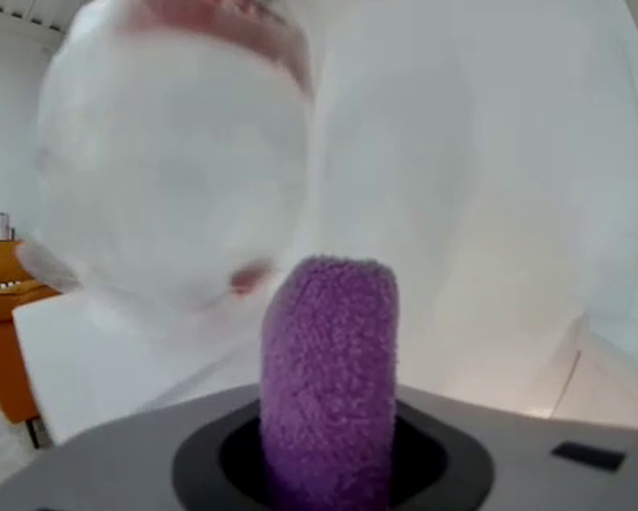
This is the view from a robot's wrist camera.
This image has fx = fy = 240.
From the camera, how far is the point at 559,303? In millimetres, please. It's roughly 385 millimetres from the lens.
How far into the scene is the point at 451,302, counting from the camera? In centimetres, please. Roughly 48.5 centimetres from the viewpoint.
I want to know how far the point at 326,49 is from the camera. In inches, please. I'd say 21.2 inches.
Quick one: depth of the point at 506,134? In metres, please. 0.402 metres, roughly.
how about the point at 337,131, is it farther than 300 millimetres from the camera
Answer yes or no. Yes
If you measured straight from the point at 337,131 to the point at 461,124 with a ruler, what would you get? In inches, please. It comes to 11.2 inches.
